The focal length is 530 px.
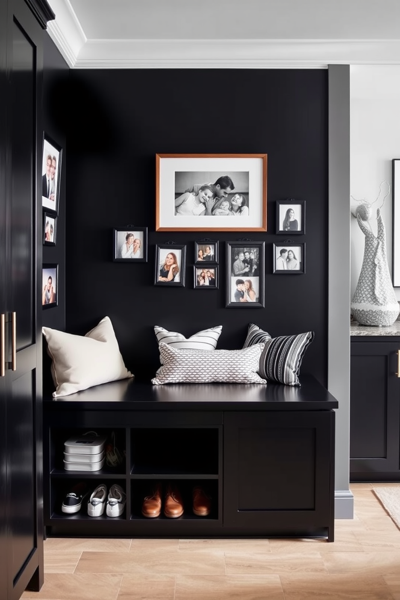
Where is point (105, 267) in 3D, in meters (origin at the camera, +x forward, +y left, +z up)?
(3.10, 0.56, 0.19)

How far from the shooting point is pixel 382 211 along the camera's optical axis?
380cm

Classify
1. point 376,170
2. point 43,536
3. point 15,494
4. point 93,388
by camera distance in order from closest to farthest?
point 15,494 → point 43,536 → point 93,388 → point 376,170

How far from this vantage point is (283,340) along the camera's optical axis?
2867 millimetres

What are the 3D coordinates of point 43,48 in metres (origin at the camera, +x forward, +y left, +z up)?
(2.38, 0.71, 1.14)

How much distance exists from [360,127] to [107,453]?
280 centimetres

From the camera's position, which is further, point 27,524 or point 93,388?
point 93,388

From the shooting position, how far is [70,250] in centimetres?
310

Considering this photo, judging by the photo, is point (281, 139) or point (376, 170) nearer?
point (281, 139)

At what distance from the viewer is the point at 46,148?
266 centimetres

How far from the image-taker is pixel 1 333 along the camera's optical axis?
1.71 meters

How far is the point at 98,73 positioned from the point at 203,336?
5.34ft

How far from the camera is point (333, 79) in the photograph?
2990 millimetres

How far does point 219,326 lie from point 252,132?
3.76 feet

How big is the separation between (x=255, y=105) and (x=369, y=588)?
2.51 m

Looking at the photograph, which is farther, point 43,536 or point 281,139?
point 281,139

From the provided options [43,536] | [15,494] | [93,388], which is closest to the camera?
[15,494]

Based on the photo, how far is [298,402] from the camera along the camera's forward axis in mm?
2516

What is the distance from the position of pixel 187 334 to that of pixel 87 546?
48.7 inches

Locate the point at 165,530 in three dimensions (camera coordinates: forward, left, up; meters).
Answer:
(2.60, 0.17, -1.14)

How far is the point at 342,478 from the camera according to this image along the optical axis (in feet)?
9.78

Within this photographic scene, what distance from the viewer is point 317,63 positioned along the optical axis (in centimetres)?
299

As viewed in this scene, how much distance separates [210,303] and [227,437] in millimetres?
859
